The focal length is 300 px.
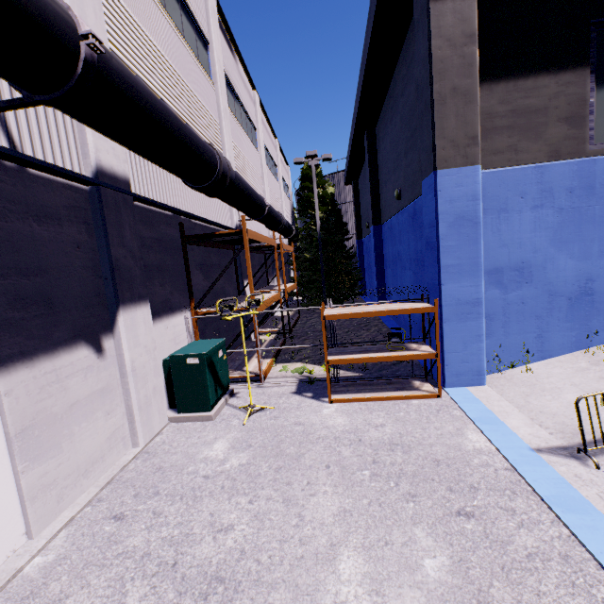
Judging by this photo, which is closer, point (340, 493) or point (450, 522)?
point (450, 522)

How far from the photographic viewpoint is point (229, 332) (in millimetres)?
11898

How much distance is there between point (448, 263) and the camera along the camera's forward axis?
22.6 ft

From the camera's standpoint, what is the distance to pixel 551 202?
6.99 m

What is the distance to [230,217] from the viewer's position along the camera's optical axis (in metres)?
13.2

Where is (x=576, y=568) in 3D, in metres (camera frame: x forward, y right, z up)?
(3.04, 2.76, -2.69)

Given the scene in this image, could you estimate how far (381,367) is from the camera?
9148 millimetres

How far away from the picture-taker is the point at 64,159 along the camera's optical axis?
494 centimetres

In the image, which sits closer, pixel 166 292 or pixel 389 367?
pixel 166 292

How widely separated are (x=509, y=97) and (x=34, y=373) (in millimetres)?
10382

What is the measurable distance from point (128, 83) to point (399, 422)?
23.7 feet

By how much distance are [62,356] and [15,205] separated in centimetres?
221

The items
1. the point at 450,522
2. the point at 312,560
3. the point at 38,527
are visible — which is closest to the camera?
the point at 312,560

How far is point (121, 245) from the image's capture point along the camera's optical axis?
5.80m

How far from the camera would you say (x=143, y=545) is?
3799mm

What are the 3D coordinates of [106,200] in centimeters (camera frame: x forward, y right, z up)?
(550, -357, 185)

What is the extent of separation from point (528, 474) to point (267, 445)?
13.5 ft

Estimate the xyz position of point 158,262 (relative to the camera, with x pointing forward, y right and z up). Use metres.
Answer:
(7.36, -3.51, 0.95)

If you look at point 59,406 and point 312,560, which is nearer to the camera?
point 312,560

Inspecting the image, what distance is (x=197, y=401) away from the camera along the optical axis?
6910 millimetres

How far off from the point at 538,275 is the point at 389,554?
6969mm

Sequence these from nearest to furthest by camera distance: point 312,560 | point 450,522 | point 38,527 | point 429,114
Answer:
point 312,560 → point 450,522 → point 38,527 → point 429,114

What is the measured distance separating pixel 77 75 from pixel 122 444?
18.9 ft
